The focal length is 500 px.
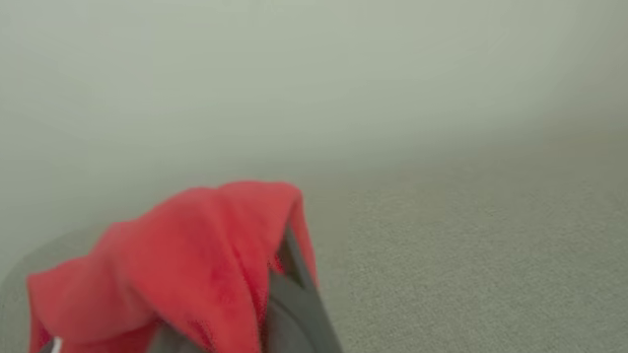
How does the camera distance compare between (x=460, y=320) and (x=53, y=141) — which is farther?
(x=53, y=141)

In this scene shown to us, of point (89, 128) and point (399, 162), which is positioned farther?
point (399, 162)

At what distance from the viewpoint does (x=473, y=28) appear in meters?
0.81

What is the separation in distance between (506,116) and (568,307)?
541 millimetres

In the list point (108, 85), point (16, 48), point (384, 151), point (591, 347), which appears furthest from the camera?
point (384, 151)

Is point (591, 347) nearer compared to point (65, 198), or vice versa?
point (591, 347)

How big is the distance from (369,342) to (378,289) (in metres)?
0.06

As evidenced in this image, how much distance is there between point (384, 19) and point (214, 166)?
0.31 m

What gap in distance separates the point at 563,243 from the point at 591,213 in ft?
0.22

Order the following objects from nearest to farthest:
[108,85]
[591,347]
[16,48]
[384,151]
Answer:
[591,347] < [16,48] < [108,85] < [384,151]

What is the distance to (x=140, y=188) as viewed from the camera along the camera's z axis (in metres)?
0.73

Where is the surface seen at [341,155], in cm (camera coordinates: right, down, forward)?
(4.2, -3.2, 84.2)

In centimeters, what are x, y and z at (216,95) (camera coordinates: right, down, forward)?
(-13.4, -11.1, 70.1)

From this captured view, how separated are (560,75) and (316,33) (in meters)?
0.45

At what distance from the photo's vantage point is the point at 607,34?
2.990 ft

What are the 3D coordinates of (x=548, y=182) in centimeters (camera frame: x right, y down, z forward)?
(24.8, 0.9, 59.6)

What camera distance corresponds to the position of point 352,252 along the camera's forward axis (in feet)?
1.54

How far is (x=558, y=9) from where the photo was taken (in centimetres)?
84.8

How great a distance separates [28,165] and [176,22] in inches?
10.79

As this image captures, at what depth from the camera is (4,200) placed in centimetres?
64.5

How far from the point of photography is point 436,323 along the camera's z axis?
0.41 meters

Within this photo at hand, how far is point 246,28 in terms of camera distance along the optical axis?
0.67m

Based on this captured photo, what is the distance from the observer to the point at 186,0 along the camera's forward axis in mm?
617
